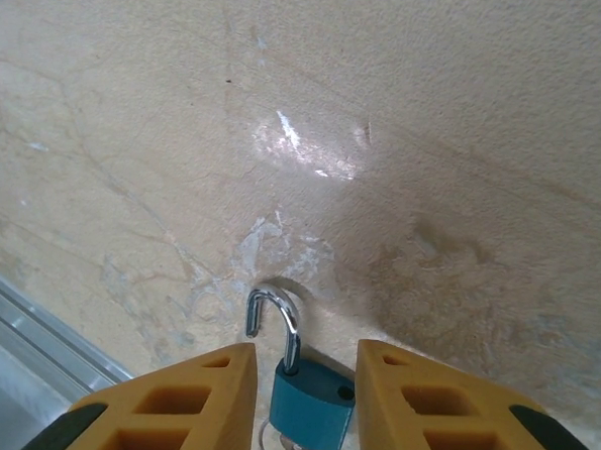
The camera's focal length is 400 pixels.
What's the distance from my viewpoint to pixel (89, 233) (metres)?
0.154 m
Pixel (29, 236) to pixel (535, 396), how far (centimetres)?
20.1 cm
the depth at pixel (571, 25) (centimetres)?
5.9 cm
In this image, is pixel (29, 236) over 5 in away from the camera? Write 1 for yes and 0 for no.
1
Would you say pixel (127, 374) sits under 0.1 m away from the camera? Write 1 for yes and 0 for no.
0
